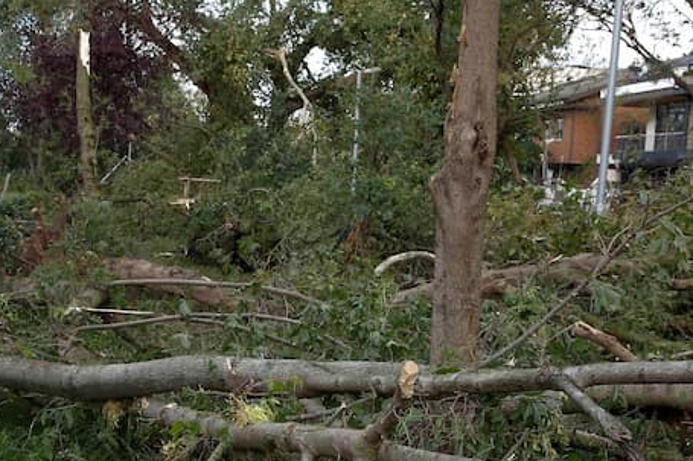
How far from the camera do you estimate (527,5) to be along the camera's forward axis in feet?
62.9

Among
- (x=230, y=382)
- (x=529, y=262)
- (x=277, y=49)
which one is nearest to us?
(x=230, y=382)

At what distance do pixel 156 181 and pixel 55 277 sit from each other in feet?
23.9

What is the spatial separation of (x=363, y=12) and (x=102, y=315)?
496 inches

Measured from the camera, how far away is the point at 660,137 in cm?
4188

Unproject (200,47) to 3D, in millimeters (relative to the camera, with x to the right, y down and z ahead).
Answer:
(-2756, -3431, 19515)

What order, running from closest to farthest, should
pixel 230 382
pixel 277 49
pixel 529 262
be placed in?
pixel 230 382
pixel 529 262
pixel 277 49

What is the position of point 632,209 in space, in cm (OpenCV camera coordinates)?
(173, -12, 644)

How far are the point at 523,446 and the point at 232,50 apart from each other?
15.7 metres

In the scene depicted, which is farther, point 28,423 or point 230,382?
point 28,423

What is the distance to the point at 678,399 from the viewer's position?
355 centimetres

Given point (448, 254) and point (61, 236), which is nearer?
point (448, 254)

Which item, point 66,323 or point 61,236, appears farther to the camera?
point 61,236

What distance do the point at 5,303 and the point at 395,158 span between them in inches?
221

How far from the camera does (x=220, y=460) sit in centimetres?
351

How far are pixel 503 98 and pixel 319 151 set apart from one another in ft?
30.0

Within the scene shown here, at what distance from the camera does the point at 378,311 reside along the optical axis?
480cm

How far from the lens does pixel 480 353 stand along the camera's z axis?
13.9 ft

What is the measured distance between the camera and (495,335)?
4.35m

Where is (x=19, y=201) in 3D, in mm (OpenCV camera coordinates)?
(-3335, -300, 10353)

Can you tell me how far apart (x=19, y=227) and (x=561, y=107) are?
17773 millimetres

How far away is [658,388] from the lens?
11.9ft

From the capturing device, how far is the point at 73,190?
48.0 ft
